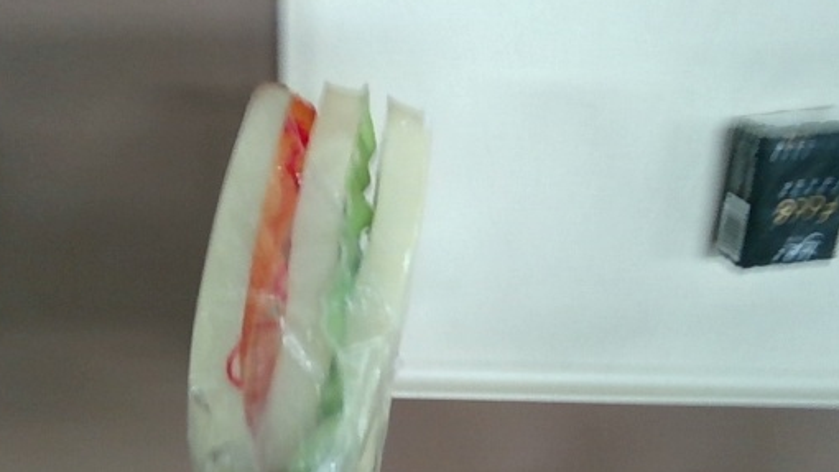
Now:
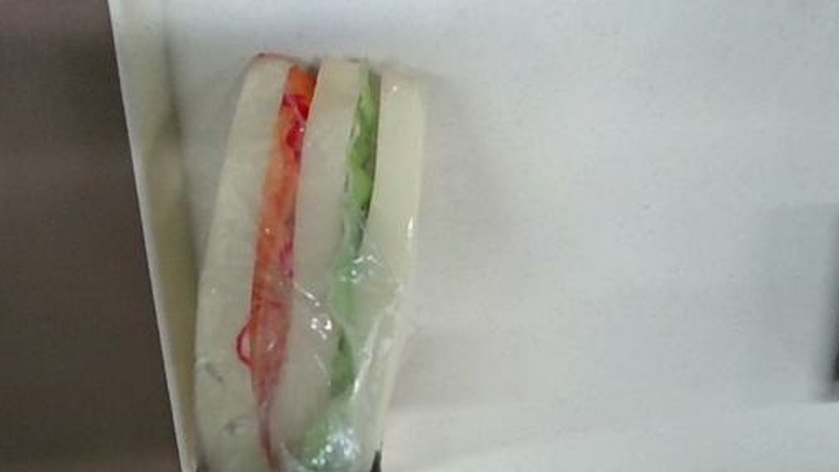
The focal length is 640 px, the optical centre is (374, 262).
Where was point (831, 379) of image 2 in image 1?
[710, 239]
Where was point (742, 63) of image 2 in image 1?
[657, 20]
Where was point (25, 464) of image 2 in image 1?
[163, 278]
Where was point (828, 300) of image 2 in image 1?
[708, 182]
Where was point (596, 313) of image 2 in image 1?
[559, 184]
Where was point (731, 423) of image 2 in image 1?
[645, 268]
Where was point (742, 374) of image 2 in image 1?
[653, 232]
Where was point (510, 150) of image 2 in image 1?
[510, 69]
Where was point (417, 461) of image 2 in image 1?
[434, 286]
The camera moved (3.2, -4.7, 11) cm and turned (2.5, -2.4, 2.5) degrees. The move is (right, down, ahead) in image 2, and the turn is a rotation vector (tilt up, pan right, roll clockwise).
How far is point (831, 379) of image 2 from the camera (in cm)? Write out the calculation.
Same point in image 1: (710, 239)
Lens distortion: small
Corrected for the turn = (710, 239) rotated by (-2.5, 2.4, -2.5) degrees = (744, 251)
Parallax in y = 251 − 379 = -128 px
Pixels from centre = 251 − 262 = -11 px
Depth = (focal length × move down − pixels from centre × move ahead) ÷ parallax = (640 × (-4.7) − (-11) × 11) ÷ (-128) = (-3008 − (-121)) ÷ (-128) = -2887 ÷ (-128) = 22.6 cm
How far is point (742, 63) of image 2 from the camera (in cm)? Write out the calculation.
Same point in image 1: (657, 20)
Lens distortion: small
Corrected for the turn = (657, 20) rotated by (-2.5, 2.4, -2.5) degrees = (674, 34)
Parallax in x = 674 − 742 = -68 px
Pixels from centre = 674 − 374 = 300 px
Depth = (focal length × move right − pixels from centre × move ahead) ÷ parallax = (640 × 3.2 − 300 × 11) ÷ (-68) = (2048 − 3300) ÷ (-68) = -1252 ÷ (-68) = 18.4 cm
